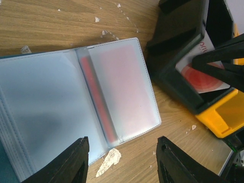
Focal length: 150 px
- Measure the sideways offset of the white paper-like scrap at (108,160) from the jaws.
- left: 0.5 in
- Give the along-axis distance from the fingertip plane to the white paper-like scrap at (108,160).
- approx. 1.4 in
- According to the camera on the gripper, do we move up or down to point at the card holder at (118,87)?
- up
- How far must I push the gripper forward so the fingertips line up with the card holder at (118,87)?
- approx. 2.3 in
- In the wrist-mounted camera's frame, is an up or a down shift needed to point at the white paper-like scrap at (108,160)?
- down
